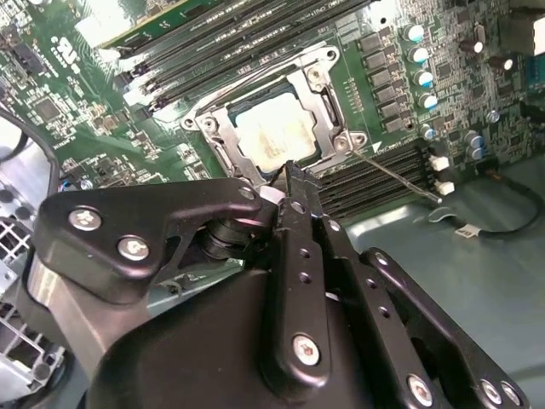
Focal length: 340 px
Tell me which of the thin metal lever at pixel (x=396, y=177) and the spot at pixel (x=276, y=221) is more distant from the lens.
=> thin metal lever at pixel (x=396, y=177)
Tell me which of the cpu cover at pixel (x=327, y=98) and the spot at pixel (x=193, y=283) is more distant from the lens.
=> spot at pixel (x=193, y=283)
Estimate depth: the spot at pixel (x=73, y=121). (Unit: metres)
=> 0.209
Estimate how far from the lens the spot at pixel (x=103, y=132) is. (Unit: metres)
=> 0.213
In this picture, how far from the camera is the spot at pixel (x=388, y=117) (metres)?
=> 0.208
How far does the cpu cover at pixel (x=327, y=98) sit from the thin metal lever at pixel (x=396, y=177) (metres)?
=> 0.074
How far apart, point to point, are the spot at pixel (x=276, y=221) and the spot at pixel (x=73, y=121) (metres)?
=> 0.166
